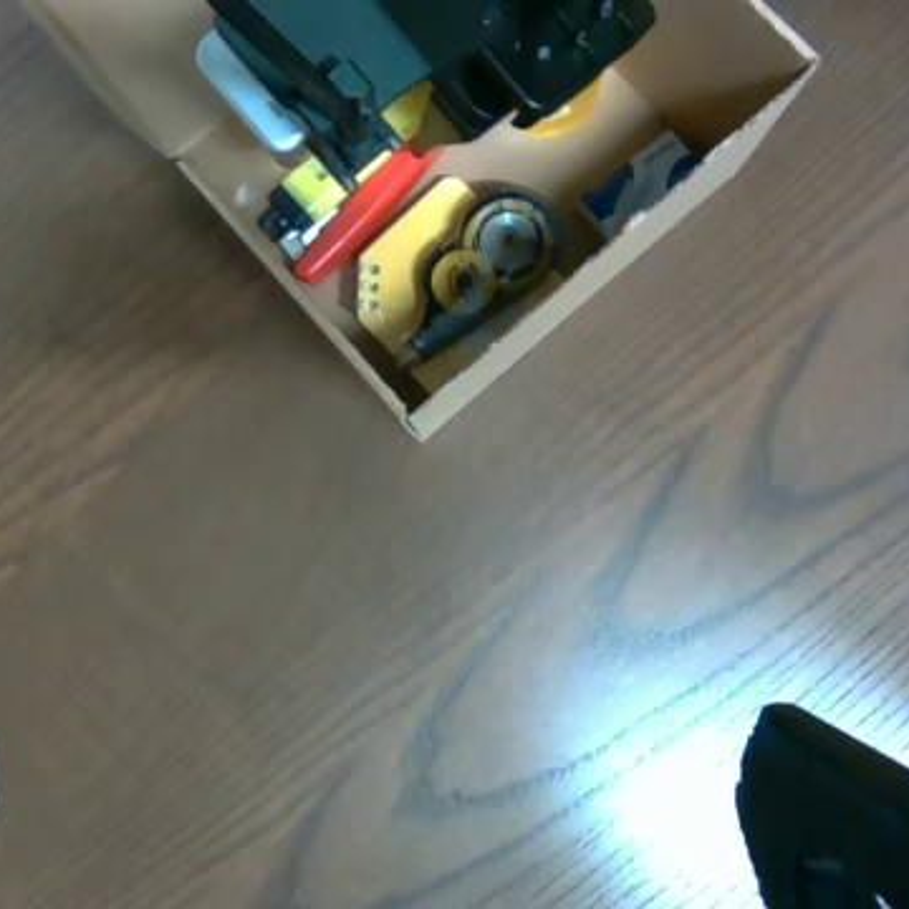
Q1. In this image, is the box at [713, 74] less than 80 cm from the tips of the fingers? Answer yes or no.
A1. Yes

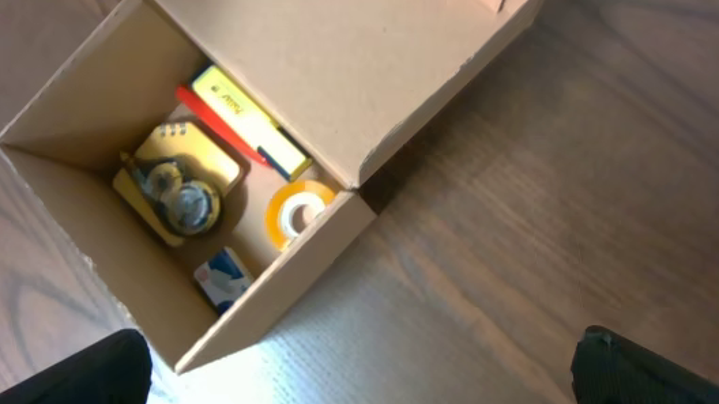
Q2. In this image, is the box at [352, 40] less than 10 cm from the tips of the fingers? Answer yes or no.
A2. No

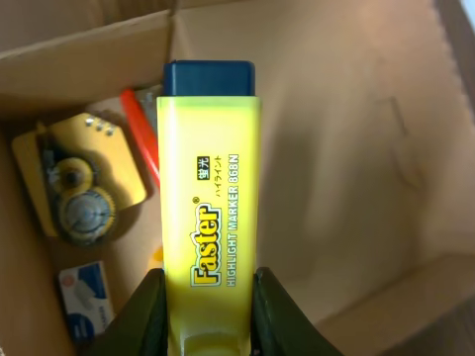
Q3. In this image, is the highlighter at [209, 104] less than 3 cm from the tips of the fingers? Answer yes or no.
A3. No

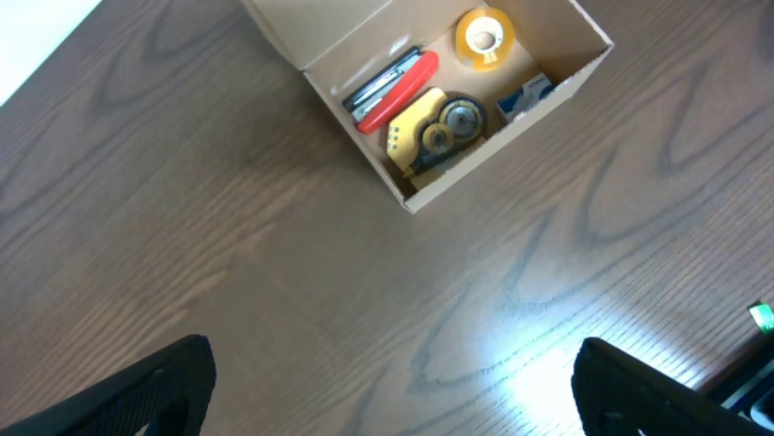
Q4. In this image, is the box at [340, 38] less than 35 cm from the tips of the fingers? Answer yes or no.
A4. Yes

